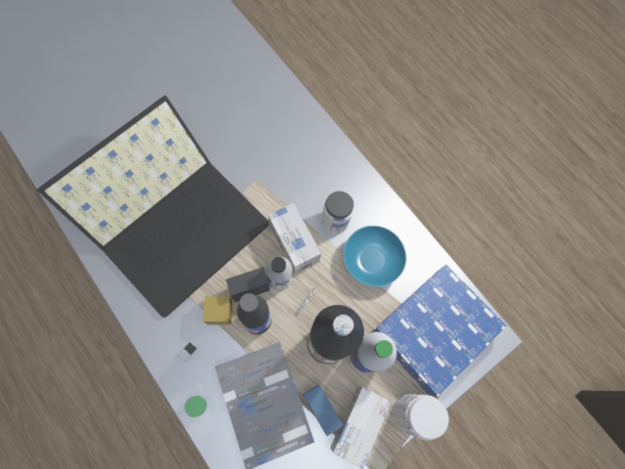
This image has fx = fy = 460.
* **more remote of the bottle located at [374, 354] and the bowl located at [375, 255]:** The bowl
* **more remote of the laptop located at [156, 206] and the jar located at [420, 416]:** The laptop
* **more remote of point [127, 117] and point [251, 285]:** Point [127, 117]
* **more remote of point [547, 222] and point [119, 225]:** Point [547, 222]
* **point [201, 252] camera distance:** 102 centimetres
